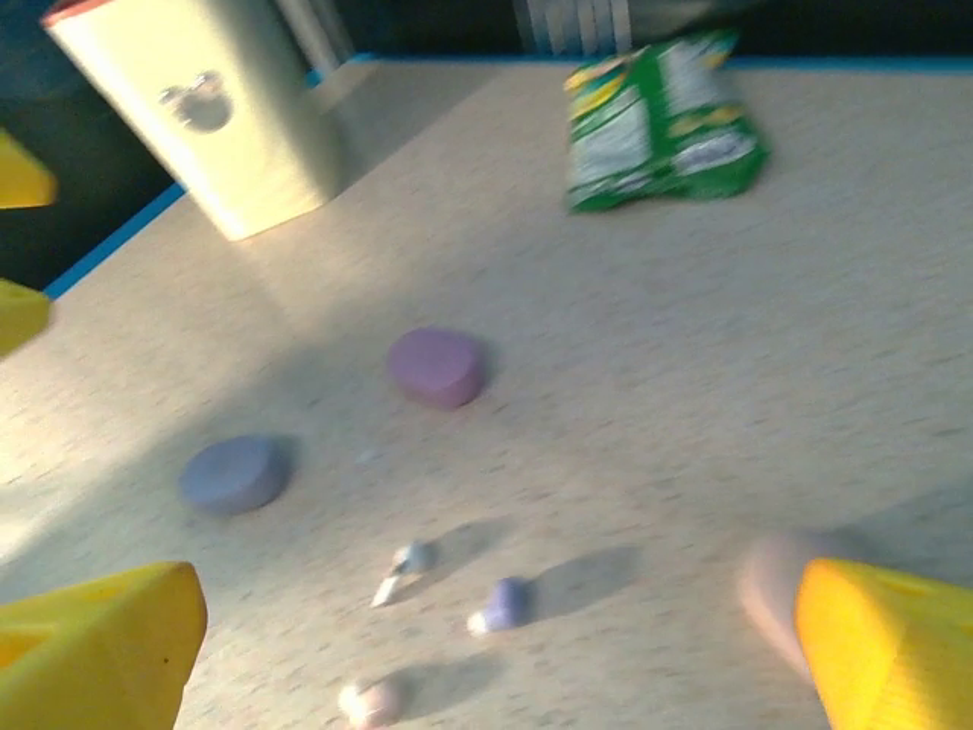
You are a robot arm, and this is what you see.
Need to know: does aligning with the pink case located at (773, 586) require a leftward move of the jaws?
No.
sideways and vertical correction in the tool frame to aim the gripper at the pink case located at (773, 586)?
Right by 0.102 m; down by 0.094 m.
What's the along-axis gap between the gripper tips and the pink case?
0.091 m.
